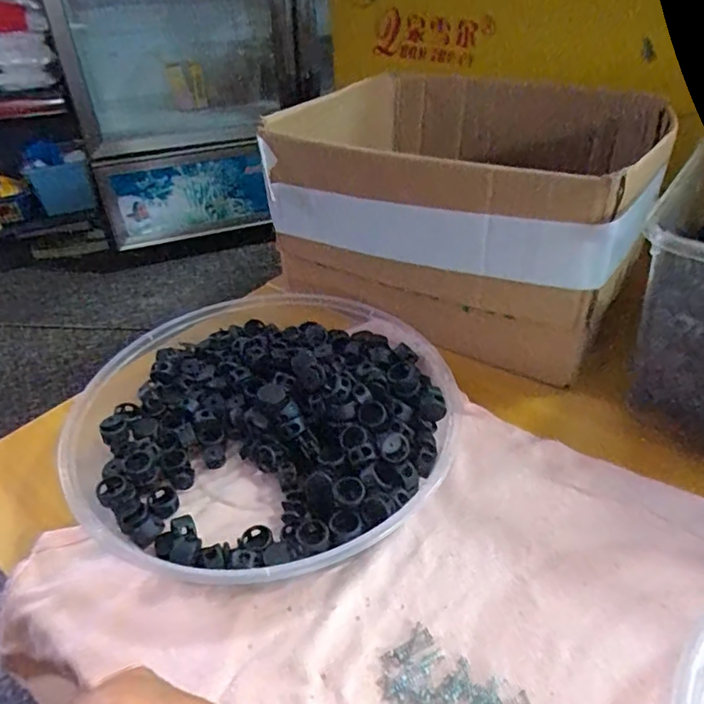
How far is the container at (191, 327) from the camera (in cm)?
35.3
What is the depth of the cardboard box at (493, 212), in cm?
47.6
